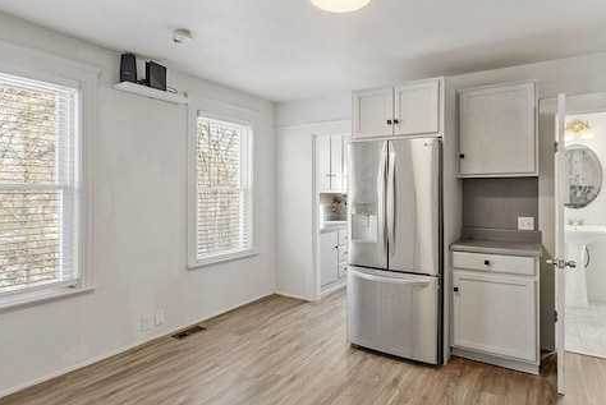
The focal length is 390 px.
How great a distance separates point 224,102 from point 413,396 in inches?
130

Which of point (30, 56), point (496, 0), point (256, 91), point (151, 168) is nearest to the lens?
point (496, 0)

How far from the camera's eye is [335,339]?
3.61 metres

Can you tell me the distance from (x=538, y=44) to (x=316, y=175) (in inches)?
104

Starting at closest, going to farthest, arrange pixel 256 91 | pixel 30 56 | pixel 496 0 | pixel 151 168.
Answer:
pixel 496 0 → pixel 30 56 → pixel 151 168 → pixel 256 91

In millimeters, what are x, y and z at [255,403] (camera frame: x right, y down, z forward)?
(-304, 1290, 2560)

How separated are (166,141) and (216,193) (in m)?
0.86

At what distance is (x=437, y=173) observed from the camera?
2.94 meters

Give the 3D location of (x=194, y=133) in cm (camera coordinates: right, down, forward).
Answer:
(-108, -70, 391)

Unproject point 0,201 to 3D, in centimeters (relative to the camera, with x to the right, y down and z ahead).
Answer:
(-194, -1, 258)

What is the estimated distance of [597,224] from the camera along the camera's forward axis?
14.9 feet

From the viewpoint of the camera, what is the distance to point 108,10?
2445 mm

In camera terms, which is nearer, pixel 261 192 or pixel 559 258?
pixel 559 258

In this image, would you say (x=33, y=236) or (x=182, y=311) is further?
(x=182, y=311)

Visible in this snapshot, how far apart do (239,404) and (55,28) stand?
285cm

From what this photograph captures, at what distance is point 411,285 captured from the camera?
3.06m

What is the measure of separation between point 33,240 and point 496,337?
3.43m

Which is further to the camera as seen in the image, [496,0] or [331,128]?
[331,128]

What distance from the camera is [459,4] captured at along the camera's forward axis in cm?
224

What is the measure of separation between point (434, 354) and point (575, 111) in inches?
89.0

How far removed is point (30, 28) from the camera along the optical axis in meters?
2.68

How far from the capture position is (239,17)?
250 cm

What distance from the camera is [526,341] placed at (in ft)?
9.23
